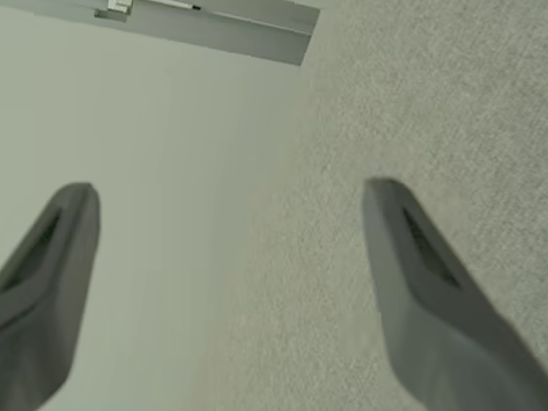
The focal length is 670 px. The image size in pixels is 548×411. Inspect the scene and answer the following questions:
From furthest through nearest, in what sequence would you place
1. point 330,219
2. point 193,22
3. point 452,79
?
point 193,22 → point 330,219 → point 452,79

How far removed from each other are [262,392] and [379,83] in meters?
0.196

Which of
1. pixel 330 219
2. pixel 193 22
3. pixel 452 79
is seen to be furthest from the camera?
pixel 193 22

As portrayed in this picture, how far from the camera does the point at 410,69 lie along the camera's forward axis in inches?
11.37

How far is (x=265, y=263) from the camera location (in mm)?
436

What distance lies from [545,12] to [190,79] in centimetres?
60.6

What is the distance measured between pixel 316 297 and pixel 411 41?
5.33 inches

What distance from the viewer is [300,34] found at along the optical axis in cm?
77.1

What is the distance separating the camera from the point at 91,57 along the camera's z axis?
0.745 metres

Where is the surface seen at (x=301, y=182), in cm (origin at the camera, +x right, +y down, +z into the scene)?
(1.6, -1.4, 39.9)

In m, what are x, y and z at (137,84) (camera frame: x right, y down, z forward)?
(-0.162, -0.144, 0.775)

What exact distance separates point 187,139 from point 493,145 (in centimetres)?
63.4

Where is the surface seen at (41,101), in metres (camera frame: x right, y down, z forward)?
(-0.276, -0.124, 0.764)

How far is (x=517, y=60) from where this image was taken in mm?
225

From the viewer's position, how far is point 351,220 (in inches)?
12.64

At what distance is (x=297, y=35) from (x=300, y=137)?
387 millimetres

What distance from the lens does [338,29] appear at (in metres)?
0.390

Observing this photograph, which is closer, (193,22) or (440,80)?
(440,80)

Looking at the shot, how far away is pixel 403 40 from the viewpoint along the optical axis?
0.300m

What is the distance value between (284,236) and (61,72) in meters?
0.454

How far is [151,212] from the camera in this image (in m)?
0.894
